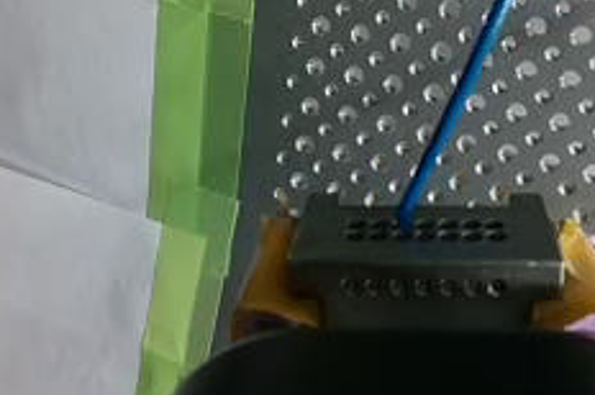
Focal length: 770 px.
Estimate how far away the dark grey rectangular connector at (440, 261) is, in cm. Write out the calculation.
True size ≈ 4.1 cm
Edges: (291, 261), (560, 261)
Size in pixels = 560 − 291 = 269 px
Distance from the camera = focal length × true size ÷ size in pixels = 770 × 4.1 ÷ 269 = 11.7 cm
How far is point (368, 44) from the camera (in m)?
0.364
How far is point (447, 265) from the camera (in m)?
0.116
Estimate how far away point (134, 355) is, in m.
0.448
